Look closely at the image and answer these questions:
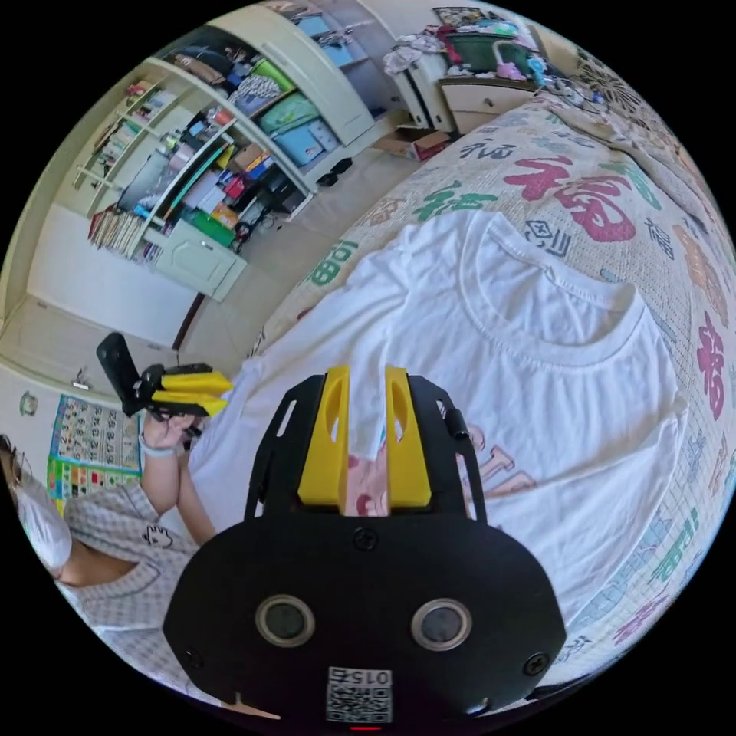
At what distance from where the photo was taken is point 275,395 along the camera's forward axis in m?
0.26

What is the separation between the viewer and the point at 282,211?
4.397 feet

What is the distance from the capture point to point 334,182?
1.23 m

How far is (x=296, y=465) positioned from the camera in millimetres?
67

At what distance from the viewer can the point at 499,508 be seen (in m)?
0.13

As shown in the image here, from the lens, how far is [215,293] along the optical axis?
1.42m

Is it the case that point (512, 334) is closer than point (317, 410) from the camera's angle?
No

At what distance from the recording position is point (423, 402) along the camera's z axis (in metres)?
0.09

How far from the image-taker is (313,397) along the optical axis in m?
0.09

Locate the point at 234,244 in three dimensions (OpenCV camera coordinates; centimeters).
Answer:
(-124.0, -119.4, 155.4)

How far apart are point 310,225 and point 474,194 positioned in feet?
4.34

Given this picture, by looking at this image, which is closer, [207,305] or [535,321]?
[535,321]

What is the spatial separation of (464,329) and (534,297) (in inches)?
2.85

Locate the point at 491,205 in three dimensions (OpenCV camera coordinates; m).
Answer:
(0.158, -0.217, 0.201)

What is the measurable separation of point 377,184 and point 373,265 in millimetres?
1315

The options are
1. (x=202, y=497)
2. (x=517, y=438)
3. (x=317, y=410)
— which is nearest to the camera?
(x=317, y=410)

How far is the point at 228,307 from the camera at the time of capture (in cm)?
142.7

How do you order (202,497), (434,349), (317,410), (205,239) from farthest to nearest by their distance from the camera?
(205,239) → (202,497) → (434,349) → (317,410)

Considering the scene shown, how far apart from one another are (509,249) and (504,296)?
5.5 centimetres

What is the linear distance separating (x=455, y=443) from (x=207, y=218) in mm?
2030

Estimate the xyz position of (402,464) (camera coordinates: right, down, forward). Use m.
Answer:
(0.011, 0.030, 0.068)

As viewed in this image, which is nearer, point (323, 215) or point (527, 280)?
point (527, 280)

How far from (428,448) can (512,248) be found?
0.22 metres
